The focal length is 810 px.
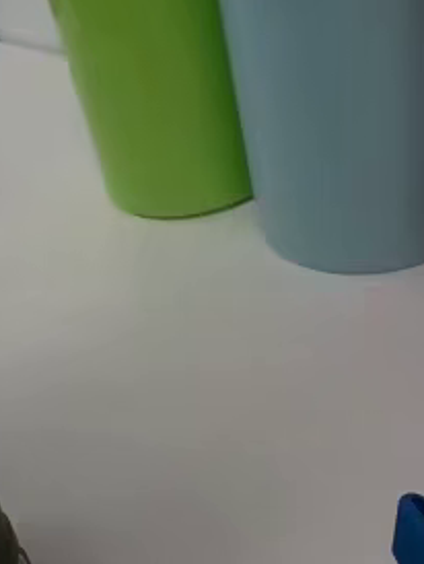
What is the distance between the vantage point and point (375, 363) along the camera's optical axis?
18.62 inches

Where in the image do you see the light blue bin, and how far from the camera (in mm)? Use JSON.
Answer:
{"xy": [361, 48], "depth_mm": 445}

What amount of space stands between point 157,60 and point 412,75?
0.175 metres

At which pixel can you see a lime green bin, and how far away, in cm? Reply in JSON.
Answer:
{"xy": [147, 31], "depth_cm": 53.8}

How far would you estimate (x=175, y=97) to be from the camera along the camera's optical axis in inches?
22.29

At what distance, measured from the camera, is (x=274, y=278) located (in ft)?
1.807

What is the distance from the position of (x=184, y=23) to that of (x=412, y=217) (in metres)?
0.191

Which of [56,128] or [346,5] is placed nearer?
[346,5]

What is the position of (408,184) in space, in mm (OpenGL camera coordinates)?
(114, 57, -499)

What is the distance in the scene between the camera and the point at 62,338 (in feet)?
1.749

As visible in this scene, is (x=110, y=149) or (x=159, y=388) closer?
(x=159, y=388)

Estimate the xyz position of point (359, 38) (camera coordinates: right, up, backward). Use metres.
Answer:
(0.076, 0.128, -0.442)

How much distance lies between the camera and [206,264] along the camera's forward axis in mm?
576

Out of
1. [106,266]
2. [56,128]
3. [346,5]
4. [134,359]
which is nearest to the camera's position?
[346,5]

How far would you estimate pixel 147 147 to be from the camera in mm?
592

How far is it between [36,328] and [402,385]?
0.241 m

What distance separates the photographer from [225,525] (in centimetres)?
39.8

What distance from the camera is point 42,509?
1.376ft

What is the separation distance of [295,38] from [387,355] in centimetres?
18.4
